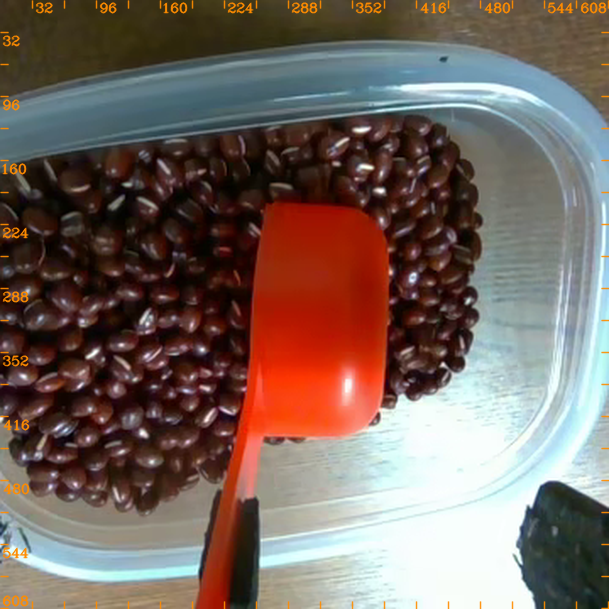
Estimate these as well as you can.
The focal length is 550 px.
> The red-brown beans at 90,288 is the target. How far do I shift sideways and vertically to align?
left by 4.1 cm, up by 2.2 cm
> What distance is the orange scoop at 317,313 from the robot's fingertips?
4.2 cm
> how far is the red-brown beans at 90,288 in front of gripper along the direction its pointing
4.3 cm
